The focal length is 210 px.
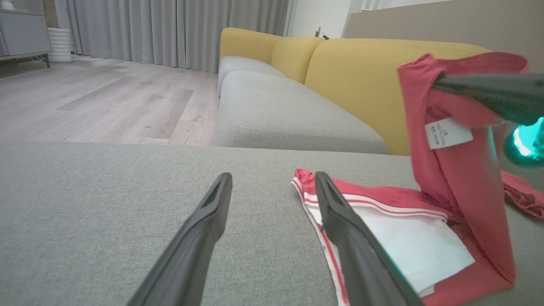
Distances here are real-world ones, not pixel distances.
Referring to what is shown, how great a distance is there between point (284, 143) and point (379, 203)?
378mm

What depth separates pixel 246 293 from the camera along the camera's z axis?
0.492 ft

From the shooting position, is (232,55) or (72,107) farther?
(232,55)

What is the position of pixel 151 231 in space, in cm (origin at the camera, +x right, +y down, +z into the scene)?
(-10.6, 6.2, 18.0)

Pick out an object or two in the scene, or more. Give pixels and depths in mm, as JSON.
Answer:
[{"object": "garment", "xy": [408, 237], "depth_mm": 194}, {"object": "yellow sofa", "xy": [352, 68], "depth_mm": 994}]

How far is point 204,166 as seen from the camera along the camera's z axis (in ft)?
0.948

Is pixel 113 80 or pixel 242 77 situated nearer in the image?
pixel 242 77

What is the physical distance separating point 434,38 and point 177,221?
49.79 inches

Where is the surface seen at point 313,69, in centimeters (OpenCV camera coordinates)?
(29.0, -63.3, 141.9)

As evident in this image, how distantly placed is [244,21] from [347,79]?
8.837 feet

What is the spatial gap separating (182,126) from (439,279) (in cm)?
136.0

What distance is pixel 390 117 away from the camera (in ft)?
2.461

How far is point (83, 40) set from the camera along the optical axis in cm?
268.0

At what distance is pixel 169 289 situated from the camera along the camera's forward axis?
5.5cm

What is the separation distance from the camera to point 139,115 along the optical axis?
4.331 feet

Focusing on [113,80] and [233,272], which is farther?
[113,80]

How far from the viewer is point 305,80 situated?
1.543m

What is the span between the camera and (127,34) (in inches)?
109.19
